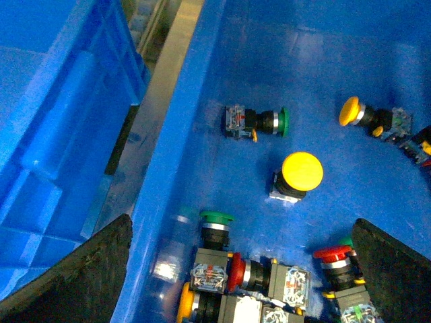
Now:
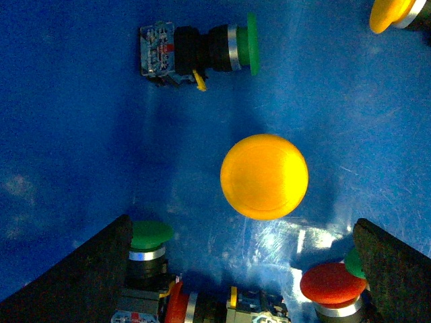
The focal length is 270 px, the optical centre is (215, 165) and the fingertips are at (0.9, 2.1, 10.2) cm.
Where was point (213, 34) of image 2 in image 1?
[265, 114]
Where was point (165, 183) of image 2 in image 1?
[227, 193]
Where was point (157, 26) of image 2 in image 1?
[236, 106]
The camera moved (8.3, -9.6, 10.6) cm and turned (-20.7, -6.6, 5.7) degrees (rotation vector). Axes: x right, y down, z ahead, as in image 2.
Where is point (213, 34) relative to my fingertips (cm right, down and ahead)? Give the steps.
Match in image 1: (265, 114)
Lens distortion: small
Without the rotation = (265, 114) rotated by (20.7, 6.6, -5.7) degrees = (297, -11)
Parallax in x = 297 - 213 = 84 px
Pixels from centre = 297 - 215 = 82 px
Depth = (focal length · move right - pixels from centre · move ahead) / parallax = (270 · 8.3 - 82 · 10.6) / 84 = (2241 - 869.2) / 84 = 1371.8 / 84 = 16.3 cm
Right of the camera = (x - centre x) · depth / focal length = (213 - 215) · 16.3 / 270 = -0.1 cm
Down from the camera = (y - centre y) · depth / focal length = (34 - 165) · 16.3 / 270 = -7.9 cm
Offset = (right, down, depth) - fingertips = (-0.1, -7.9, 16.3) - (0.9, 2.1, 10.2) = (-1.0, -10.0, 6.1) cm
Is that point where the fingertips would close? no
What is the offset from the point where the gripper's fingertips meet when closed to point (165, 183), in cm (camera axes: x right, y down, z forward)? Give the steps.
Match in image 1: (227, 193)
Lens distortion: small
Without the rotation = (227, 193) rotated by (20.7, 6.6, -5.7) degrees = (257, 91)
Parallax in x = 257 - 165 = 92 px
Pixels from centre = 257 - 215 = 42 px
Depth = (focal length · move right - pixels from centre · move ahead) / parallax = (270 · 8.3 - 42 · 10.6) / 92 = (2241 - 445.2) / 92 = 1795.8 / 92 = 19.5 cm
Right of the camera = (x - centre x) · depth / focal length = (165 - 215) · 19.5 / 270 = -3.6 cm
Down from the camera = (y - centre y) · depth / focal length = (183 - 165) · 19.5 / 270 = 1.3 cm
Offset = (right, down, depth) - fingertips = (-3.6, 1.3, 19.5) - (0.9, 2.1, 10.2) = (-4.5, -0.8, 9.3) cm
Is that point where the fingertips would close? no
